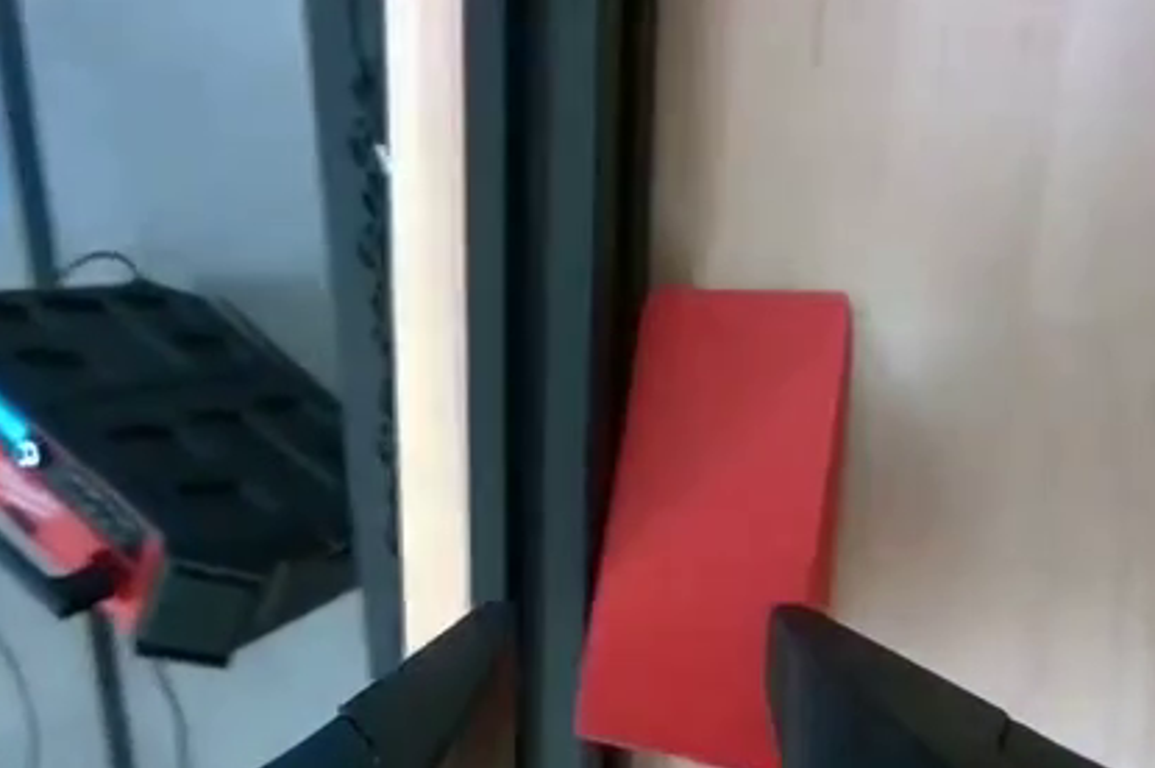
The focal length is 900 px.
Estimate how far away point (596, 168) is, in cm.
11.5
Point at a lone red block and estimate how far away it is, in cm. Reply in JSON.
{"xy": [725, 521], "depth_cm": 11.8}
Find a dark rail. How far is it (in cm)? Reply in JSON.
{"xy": [555, 310], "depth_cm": 12.0}
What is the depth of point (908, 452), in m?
0.119
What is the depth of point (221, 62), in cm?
119.8
